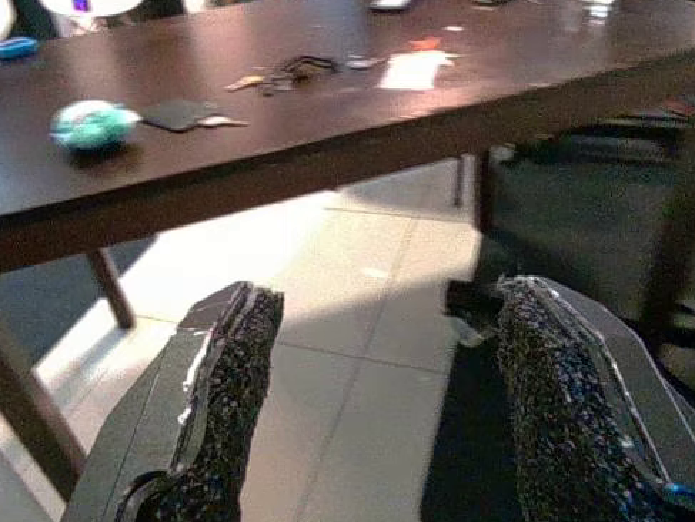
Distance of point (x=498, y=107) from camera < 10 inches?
no
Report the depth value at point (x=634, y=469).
2.7 inches
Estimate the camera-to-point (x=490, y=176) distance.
52.7 inches
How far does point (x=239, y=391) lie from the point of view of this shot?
3.0 inches
